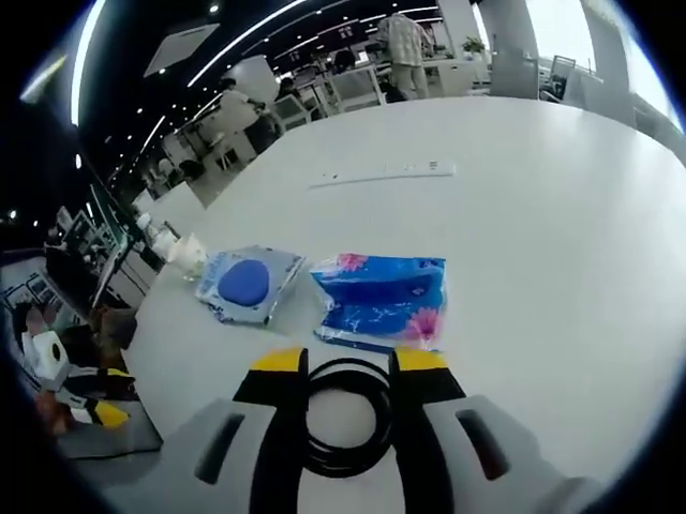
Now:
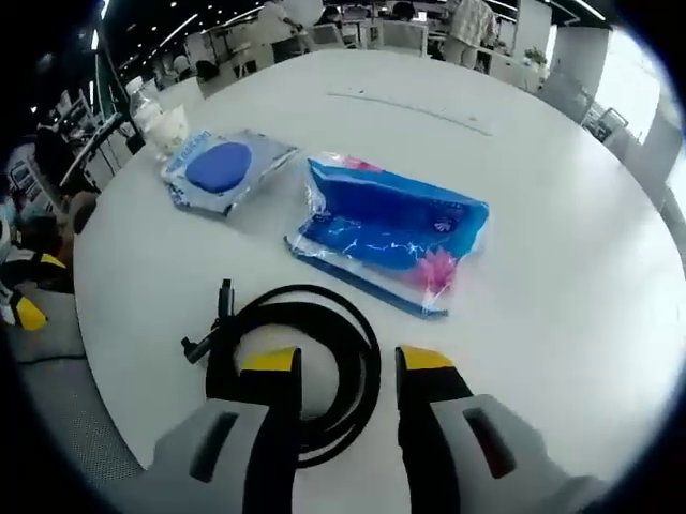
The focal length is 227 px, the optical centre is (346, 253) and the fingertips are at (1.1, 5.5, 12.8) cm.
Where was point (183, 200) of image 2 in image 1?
[226, 316]
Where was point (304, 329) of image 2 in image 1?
[343, 387]
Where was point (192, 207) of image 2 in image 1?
[236, 321]
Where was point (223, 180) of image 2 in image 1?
[252, 295]
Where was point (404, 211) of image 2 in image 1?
[388, 290]
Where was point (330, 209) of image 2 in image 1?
[339, 301]
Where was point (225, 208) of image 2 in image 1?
[264, 319]
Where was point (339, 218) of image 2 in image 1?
[347, 307]
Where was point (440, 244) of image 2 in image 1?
[419, 305]
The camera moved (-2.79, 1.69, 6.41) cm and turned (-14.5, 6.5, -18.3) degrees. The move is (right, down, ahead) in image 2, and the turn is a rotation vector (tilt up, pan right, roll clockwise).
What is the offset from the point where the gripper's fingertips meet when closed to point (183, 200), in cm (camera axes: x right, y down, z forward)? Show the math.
In image 1: (226, 316)
Lens distortion: too large to triangulate
Depth ≈ 20.3 cm
Right of the camera ≈ -18.4 cm
Down from the camera ≈ -6.0 cm
From the fingertips = (right, down, depth) − fingertips = (-18.4, -6.0, 20.3) − (1.1, 5.5, 12.8) = (-19.5, -11.5, 7.5) cm
Between the fingers? no
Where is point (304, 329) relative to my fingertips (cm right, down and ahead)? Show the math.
In image 1: (343, 387)
Lens distortion: too large to triangulate
Depth ≈ 13.5 cm
Right of the camera ≈ -2.6 cm
Down from the camera ≈ 4.7 cm
From the fingertips = (right, down, depth) − fingertips = (-2.6, 4.7, 13.5) − (1.1, 5.5, 12.8) = (-3.7, -0.8, 0.7) cm
Between the fingers? maybe
